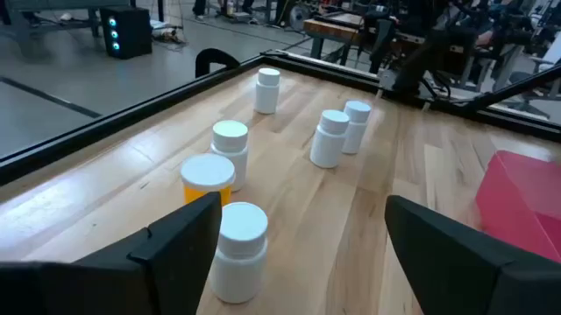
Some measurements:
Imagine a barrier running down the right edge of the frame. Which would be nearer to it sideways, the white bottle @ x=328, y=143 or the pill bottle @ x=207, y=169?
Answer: The white bottle
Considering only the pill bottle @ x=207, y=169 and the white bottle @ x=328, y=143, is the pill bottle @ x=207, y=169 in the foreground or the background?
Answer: The foreground
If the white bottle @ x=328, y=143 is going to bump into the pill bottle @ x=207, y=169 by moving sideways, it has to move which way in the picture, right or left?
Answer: Left
